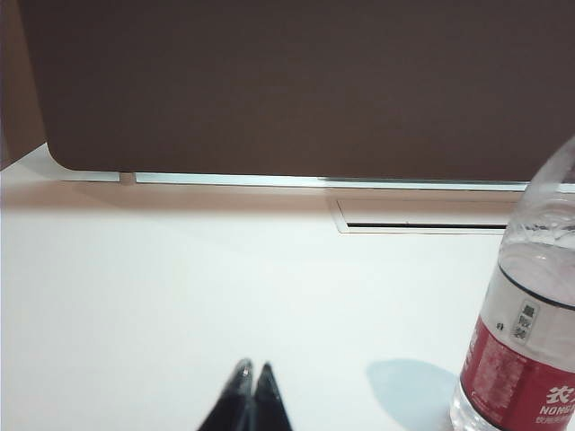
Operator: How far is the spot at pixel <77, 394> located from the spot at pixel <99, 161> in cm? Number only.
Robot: 41.5
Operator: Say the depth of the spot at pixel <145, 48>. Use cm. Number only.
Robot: 54.1
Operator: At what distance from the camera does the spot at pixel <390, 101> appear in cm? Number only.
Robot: 59.9
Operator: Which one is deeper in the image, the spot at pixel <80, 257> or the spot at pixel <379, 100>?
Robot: spot at pixel <379, 100>
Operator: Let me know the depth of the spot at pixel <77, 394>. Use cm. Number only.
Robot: 28.7
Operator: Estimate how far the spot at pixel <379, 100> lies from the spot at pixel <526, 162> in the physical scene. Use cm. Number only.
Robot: 27.7
